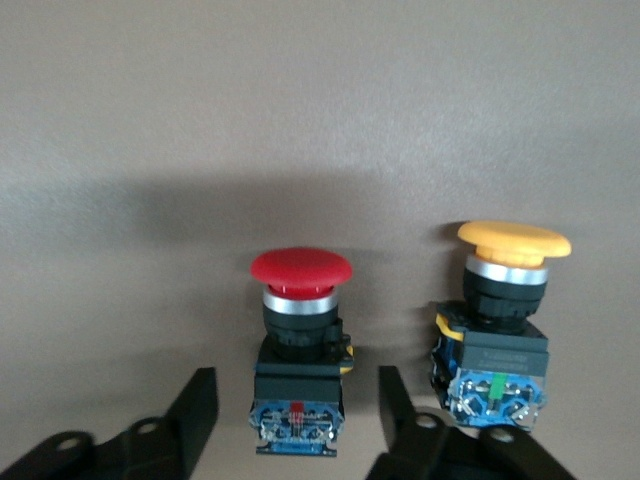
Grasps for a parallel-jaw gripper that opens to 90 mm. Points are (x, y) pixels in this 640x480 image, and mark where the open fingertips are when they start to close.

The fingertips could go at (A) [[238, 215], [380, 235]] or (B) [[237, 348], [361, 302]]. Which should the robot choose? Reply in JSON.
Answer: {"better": "B", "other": "misses"}

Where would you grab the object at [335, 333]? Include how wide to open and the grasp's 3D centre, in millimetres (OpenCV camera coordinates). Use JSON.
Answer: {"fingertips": [[235, 339], [378, 342]], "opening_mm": 61, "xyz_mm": [-7, 42, 164]}

